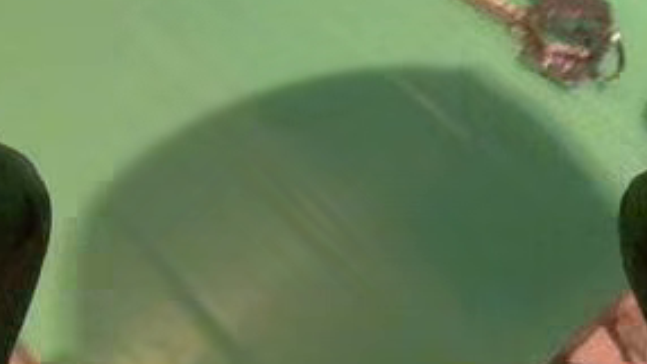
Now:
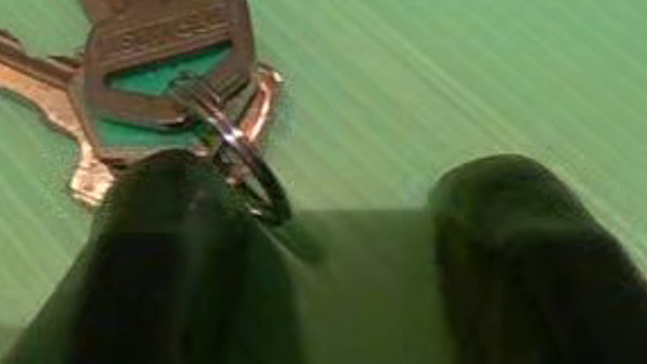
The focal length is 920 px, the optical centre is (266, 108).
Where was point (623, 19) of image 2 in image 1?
out of view
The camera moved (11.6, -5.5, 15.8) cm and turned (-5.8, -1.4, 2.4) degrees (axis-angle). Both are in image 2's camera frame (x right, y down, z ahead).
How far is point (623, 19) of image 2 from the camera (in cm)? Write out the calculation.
In image 1: out of view, so can't triangulate
Depth by eye ≈ 12.4 cm
